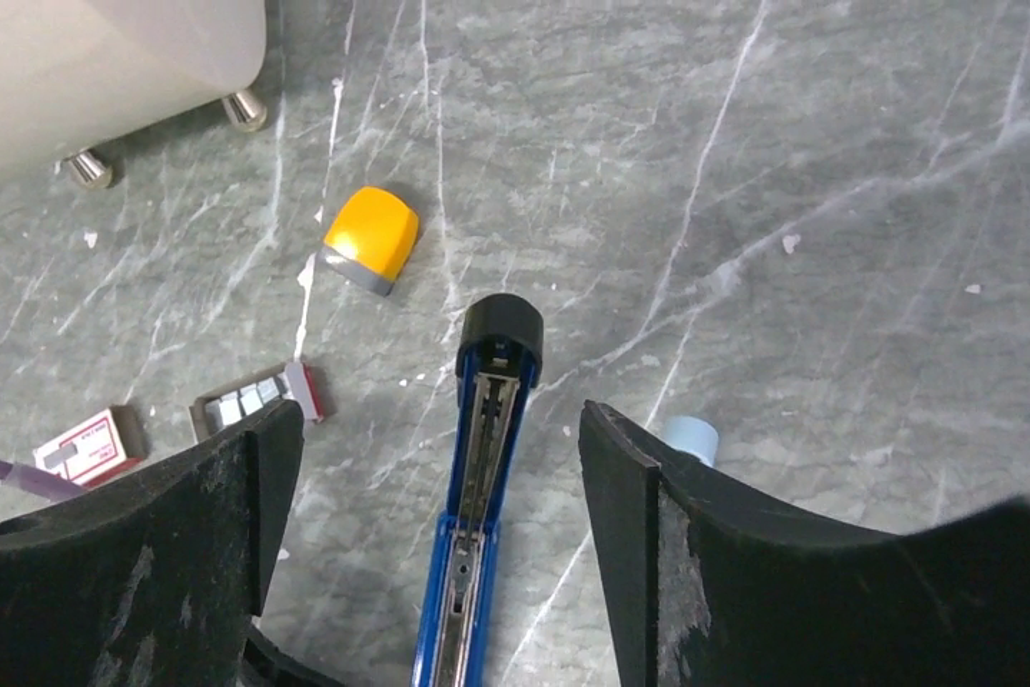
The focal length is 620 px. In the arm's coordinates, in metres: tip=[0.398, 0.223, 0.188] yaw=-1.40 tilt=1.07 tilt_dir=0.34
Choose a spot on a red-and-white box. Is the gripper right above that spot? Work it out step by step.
Red-and-white box: at (96, 450)
Where the gripper would land: (558, 435)
Error right in the picture ≈ -0.285 m
Error up in the picture ≈ -0.007 m
Picture right, in the arm's axes = (cos(yaw), sin(yaw)) = (cos(-1.40), sin(-1.40)) = (0.170, -0.985)
Picture up, in the arm's axes = (-sin(yaw), cos(yaw)) = (0.985, 0.170)
Move = error right × picture right + error up × picture up = -0.285 × (0.170, -0.985) + (-0.007) × (0.985, 0.170) = (-0.055, 0.280) m
Goal = tip + move = (0.398, 0.223) + (-0.055, 0.280) = (0.343, 0.503) m
Distance to move = √((-0.055)² + 0.280²) = 0.285 m
Lined up (within 0.02 m)? 0.285 ≥ 0.02, so no
